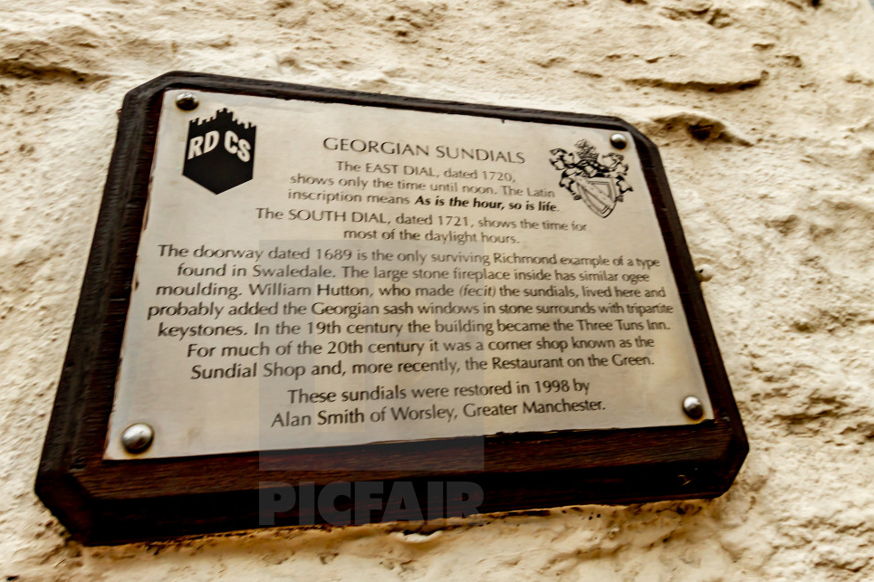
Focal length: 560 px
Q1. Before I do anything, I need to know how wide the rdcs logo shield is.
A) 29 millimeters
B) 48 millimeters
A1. B

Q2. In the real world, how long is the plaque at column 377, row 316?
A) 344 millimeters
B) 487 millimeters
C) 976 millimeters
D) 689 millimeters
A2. A

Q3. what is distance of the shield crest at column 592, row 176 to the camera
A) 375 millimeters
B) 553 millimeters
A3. A

